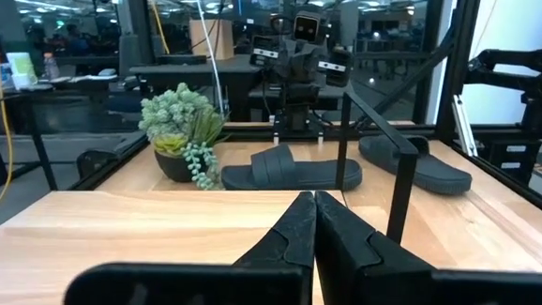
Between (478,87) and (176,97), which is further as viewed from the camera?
(478,87)

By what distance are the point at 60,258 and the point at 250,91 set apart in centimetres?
80.7

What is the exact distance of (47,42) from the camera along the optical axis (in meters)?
3.341

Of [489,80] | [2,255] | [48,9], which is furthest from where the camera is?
[48,9]

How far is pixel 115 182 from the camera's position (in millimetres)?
560

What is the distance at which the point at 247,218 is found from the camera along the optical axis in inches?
14.80

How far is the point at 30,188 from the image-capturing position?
2503 millimetres

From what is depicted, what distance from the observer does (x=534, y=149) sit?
2.323 ft

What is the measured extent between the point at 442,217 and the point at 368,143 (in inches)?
9.16

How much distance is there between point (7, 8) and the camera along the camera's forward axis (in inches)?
127.36

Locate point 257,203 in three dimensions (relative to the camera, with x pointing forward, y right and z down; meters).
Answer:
(0.405, -0.018, 0.067)

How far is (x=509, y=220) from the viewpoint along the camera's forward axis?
41.5 centimetres

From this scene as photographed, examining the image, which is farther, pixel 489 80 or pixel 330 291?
pixel 489 80

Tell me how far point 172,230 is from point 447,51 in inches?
26.58

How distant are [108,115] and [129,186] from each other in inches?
131.48

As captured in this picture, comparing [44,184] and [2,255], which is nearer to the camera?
[2,255]

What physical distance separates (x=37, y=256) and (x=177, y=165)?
23.9cm

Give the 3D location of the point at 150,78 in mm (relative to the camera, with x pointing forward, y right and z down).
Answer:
(1100, -430, -265)

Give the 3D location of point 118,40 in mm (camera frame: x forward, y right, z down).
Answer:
(3345, -1653, -1213)

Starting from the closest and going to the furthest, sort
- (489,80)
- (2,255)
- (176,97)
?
(2,255), (176,97), (489,80)

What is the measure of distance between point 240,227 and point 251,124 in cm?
54.9

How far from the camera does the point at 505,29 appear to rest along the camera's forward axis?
7.919 feet

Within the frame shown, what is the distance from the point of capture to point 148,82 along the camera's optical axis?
3.656ft
